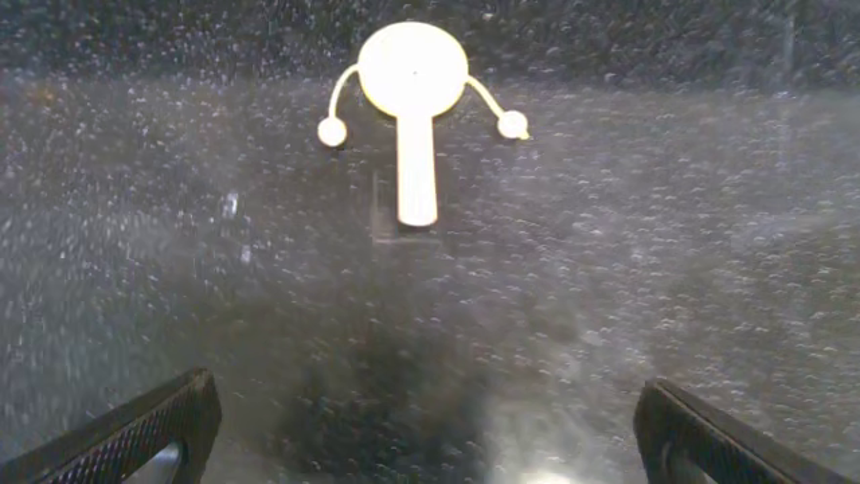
Q1. Which direction along each gripper axis, and how far, to get the fingertips on the round yellow cat-faced rattle drum? Report lengths in cm.
A1. 1.1 cm left; 5.1 cm up; 14.0 cm forward

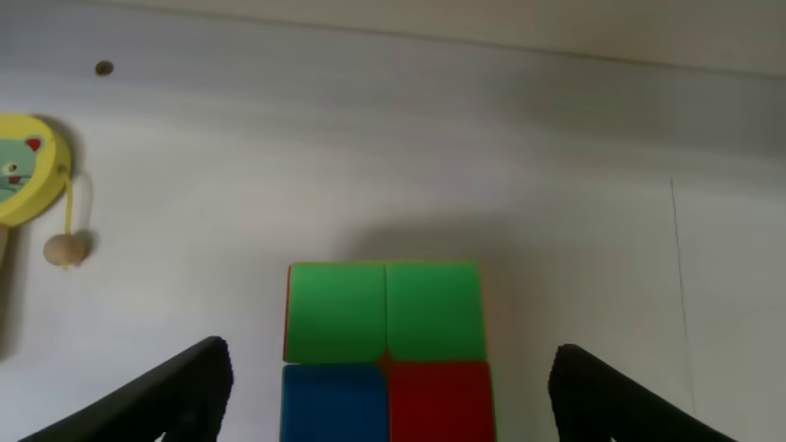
Q2. Which direction along each gripper axis, and how far, to get the fingertips on the round yellow cat-faced rattle drum? Report lengths in cm.
A2. 14.5 cm left; 2.5 cm up; 8.0 cm forward

